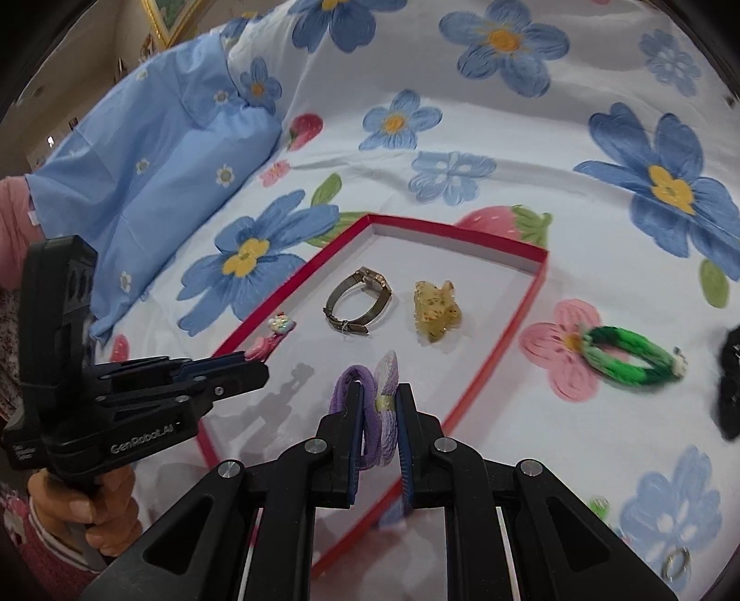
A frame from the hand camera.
Question: What distance is point (493,108) from the camera at (centimetres)? Digits only.
Answer: 29.8

Question: Which of point (609,429) or point (329,98) is the shorter distance from the camera?
Answer: point (609,429)

Question: For this photo, is point (527,279) or point (193,433) closer to the camera?
Answer: point (193,433)

